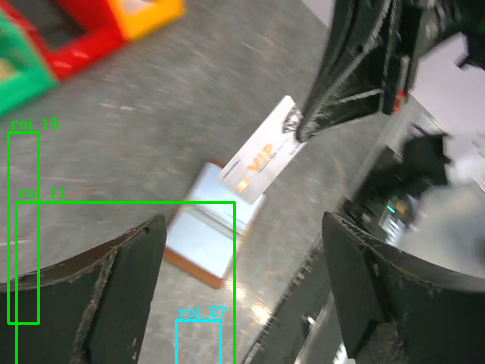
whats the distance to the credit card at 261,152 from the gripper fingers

9.7 centimeters

